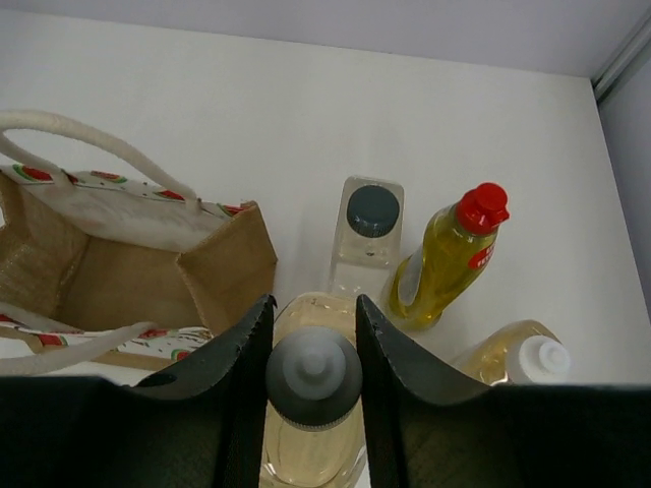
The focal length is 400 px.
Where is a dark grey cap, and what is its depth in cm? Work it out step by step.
Location: (373, 207)
Edge pixels: (347, 211), (399, 211)
Size in pixels = 399 − 347 = 52 px
Actual size ≈ 3.5 cm
Depth = focal length × actual size / size in pixels = 400 × 3.5 / 52 = 26.9 cm
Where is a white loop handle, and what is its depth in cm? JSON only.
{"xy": [48, 122], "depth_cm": 19.1}
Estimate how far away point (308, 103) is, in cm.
54.9
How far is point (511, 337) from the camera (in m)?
0.253
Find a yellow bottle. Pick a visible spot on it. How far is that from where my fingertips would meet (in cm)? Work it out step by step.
Where the fingertips would meet: at (315, 301), depth ≈ 14.9 cm
Yellow bottle: at (453, 256), depth ≈ 27.9 cm
Forward = object depth − fingertip depth = 27.9 − 14.9 = 13.0 cm
Right of the fingertips ≈ 9.3 cm
Down from the fingertips ≈ -1.4 cm
Distance = √(forward² + right² + down²) = √(13.0² + 9.3² + (-1.4)²) = 16.0 cm
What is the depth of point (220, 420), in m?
0.068
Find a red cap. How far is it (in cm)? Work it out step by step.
Location: (482, 210)
Edge pixels: (463, 227), (504, 190)
Size in pixels = √((504 − 463)² + (227 − 190)²) = 55 px
Actual size ≈ 3.3 cm
Depth = focal length × actual size / size in pixels = 400 × 3.3 / 55 = 24.0 cm
